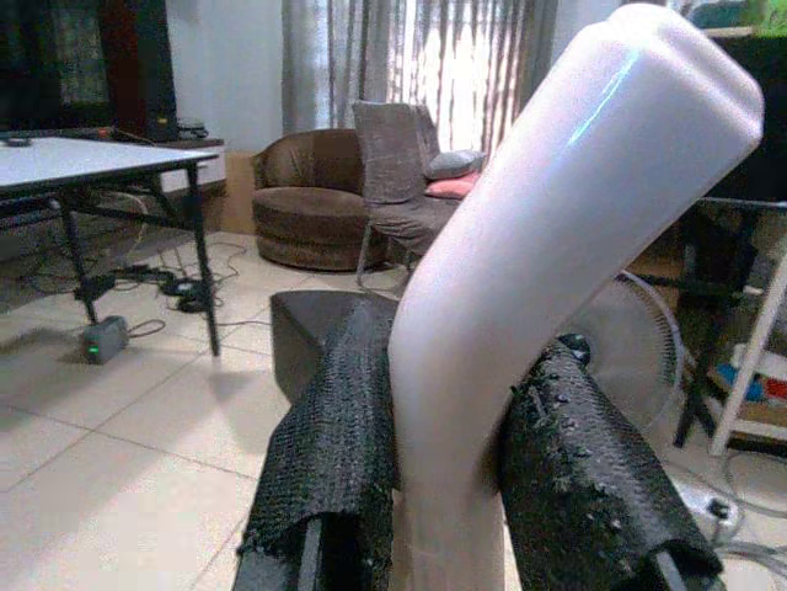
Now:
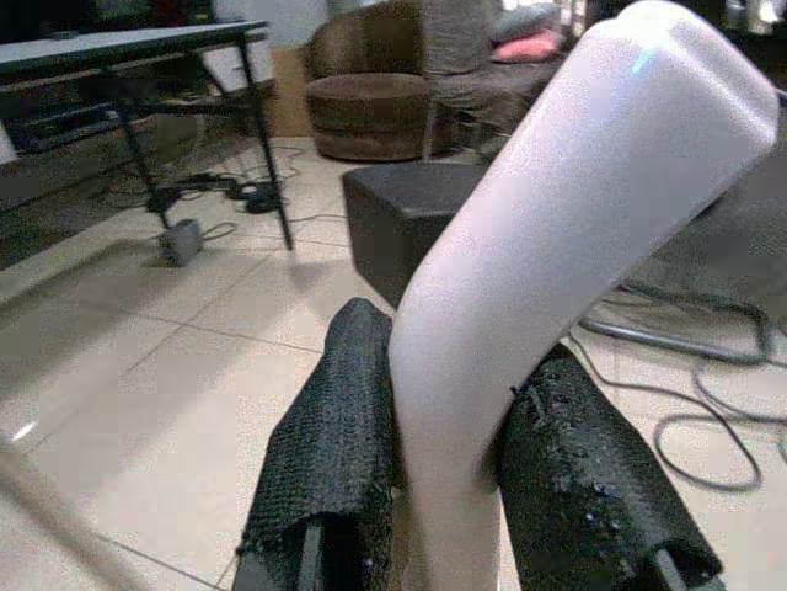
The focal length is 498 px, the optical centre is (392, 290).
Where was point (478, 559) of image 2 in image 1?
on the gripper
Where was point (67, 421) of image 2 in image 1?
out of view
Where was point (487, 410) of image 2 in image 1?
moved
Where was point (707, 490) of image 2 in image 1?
out of view
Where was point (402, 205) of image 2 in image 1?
[322, 336]
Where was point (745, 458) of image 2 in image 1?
out of view
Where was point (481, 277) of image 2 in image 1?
moved
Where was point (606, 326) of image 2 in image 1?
hidden
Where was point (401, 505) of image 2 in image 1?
moved
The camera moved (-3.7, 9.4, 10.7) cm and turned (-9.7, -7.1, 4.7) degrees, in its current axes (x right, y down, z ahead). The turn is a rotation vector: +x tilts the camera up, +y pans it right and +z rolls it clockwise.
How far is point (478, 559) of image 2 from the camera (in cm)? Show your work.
In image 1: it moves with the camera, so can't triangulate
Depth by eye ≈ 8.6 cm
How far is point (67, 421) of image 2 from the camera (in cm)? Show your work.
In image 1: out of view, so can't triangulate
Depth by eye ≈ 95.3 cm
